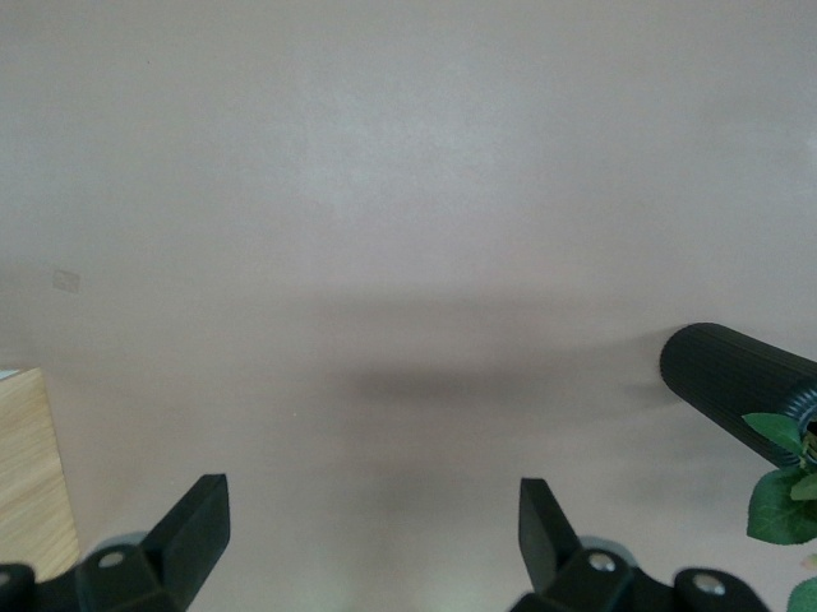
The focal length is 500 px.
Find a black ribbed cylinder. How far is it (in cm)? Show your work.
Location: (721, 370)
Opposite edges: (721, 426), (757, 341)
Size in the image = sqrt((757 - 721)^2 + (426 - 341)^2) = 92 px
Real size: about 9.1 cm
Depth = focal length * real size / size in the image = 500 * 9.1 / 92 = 49.5 cm
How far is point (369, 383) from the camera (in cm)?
57.8
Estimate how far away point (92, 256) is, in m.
0.550
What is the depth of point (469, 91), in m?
0.515
